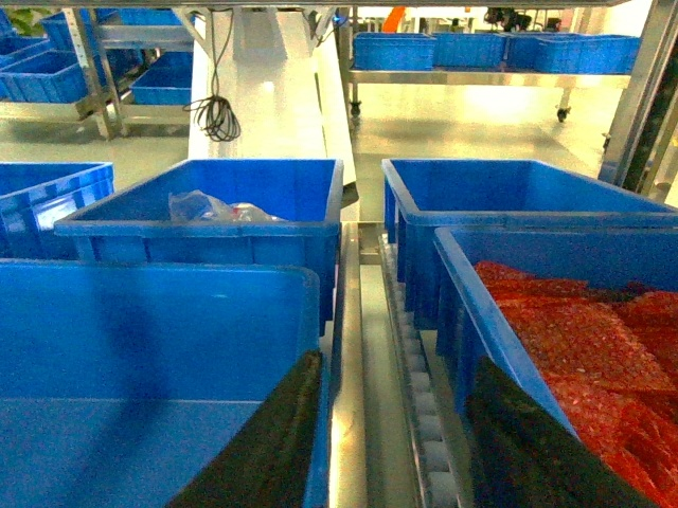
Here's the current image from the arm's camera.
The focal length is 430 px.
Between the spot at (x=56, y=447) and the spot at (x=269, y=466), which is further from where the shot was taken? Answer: spot at (x=56, y=447)
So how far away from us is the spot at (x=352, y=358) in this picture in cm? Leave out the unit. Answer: 55.0
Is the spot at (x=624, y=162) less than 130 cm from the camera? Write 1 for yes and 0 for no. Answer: 1
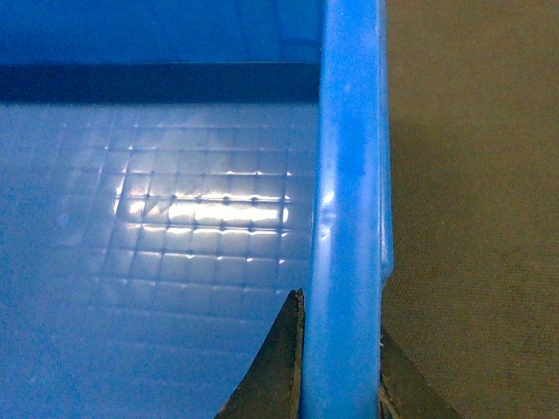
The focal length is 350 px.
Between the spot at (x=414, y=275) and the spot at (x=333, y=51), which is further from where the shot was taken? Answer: spot at (x=414, y=275)
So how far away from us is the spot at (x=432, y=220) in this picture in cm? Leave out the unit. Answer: 27.3
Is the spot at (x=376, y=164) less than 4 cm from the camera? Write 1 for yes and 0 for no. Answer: 0
